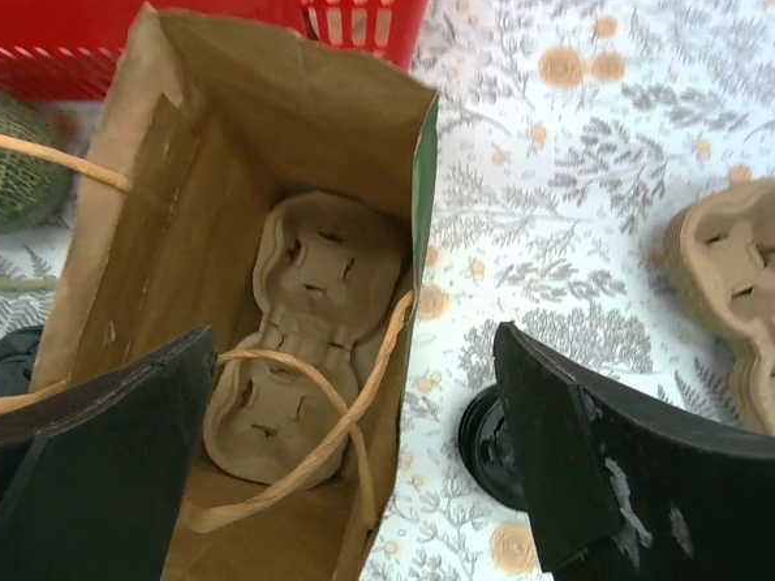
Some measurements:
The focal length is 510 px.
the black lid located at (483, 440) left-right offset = 4 inches right
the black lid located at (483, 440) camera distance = 15 inches
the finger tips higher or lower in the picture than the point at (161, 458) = higher
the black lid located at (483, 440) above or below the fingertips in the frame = below
